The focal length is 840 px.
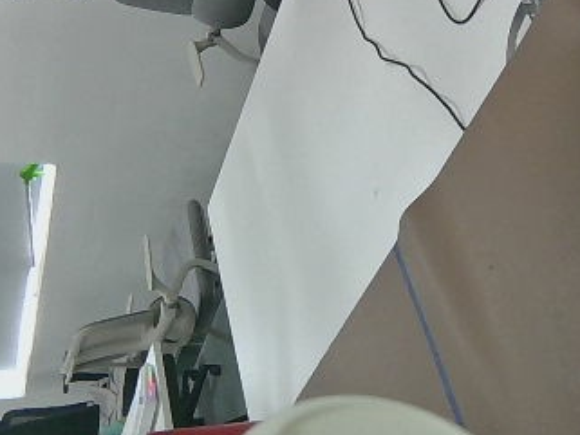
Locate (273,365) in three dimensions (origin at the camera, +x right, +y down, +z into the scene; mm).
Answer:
(-26, 251, 1434)

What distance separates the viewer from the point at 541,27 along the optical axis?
0.614 m

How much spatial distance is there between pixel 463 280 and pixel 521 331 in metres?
0.087

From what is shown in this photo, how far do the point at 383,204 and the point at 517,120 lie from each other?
1.441ft

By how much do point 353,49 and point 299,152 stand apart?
0.236m

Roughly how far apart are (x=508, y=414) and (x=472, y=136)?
0.232m

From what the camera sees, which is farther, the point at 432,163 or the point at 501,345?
the point at 432,163

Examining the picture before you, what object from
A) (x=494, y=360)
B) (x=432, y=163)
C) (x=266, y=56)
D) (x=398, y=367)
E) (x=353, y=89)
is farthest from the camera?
(x=266, y=56)

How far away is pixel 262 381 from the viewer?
147.8 cm

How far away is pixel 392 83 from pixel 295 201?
14.04 inches

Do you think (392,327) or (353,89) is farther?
(353,89)

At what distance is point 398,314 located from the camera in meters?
0.824

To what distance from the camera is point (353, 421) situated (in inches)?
7.02

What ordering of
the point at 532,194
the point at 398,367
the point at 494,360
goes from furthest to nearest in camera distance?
the point at 398,367
the point at 494,360
the point at 532,194

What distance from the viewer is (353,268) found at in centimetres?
115.9

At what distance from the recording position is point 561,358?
1.962 feet

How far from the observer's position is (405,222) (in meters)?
0.796

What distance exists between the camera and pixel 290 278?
137.2cm

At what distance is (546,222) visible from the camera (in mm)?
613

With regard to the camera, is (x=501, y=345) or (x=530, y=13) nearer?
(x=501, y=345)

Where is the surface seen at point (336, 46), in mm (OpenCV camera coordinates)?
(69, -252, 1219)

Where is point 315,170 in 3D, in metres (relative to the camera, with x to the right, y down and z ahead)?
(0.039, -0.072, 1.285)

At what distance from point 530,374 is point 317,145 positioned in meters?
0.702
